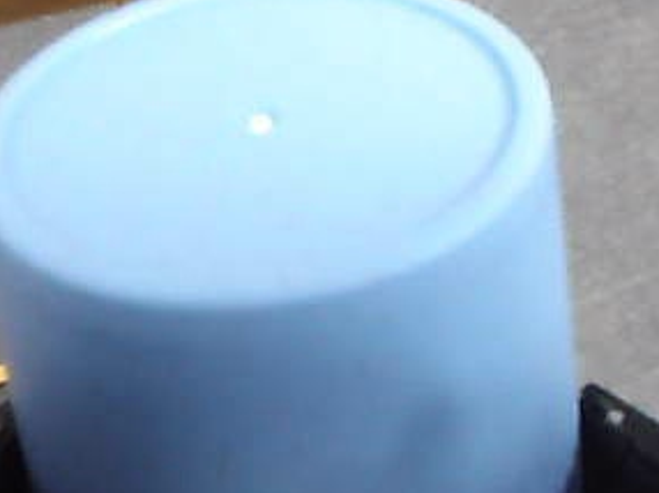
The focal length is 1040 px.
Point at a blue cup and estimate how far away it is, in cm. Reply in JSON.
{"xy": [268, 199], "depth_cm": 8.9}
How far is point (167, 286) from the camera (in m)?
0.083
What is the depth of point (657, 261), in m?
0.327
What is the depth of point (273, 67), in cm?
10.3
